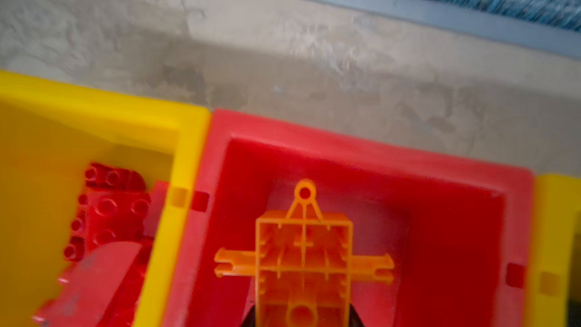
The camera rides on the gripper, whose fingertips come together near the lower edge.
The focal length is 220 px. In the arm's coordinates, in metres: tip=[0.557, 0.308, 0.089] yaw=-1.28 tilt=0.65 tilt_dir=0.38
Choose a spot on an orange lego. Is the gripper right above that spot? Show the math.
Orange lego: at (303, 265)
Going straight down, the gripper lands at: (302, 324)
Offset right in the image ~ 0.001 m
Offset up in the image ~ 0.025 m
Image right, in the arm's axes = (cos(yaw), sin(yaw)) = (cos(-1.28), sin(-1.28)) = (0.287, -0.958)
Image up, in the arm's axes = (-sin(yaw), cos(yaw)) = (0.958, 0.287)
Move = offset right * image right + offset up * image up = 0.001 * (0.287, -0.958) + 0.025 * (0.958, 0.287) = (0.024, 0.006) m
Target = tip + move = (0.557, 0.308) + (0.024, 0.006) = (0.581, 0.314) m
Distance to move = sqrt(0.024**2 + 0.006**2) = 0.025 m
Lined up (within 0.02 m)? 0.025 >= 0.02, so no
